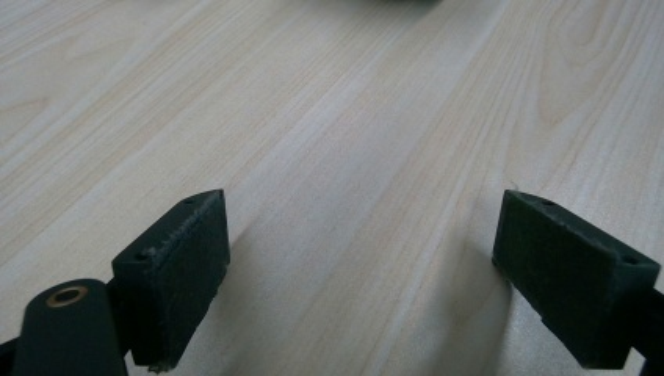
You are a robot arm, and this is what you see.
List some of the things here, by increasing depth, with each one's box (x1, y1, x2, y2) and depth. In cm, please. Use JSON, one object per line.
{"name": "black object", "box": [493, 191, 664, 374], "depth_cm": 6.5}
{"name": "black object", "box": [0, 190, 230, 376], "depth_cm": 6.8}

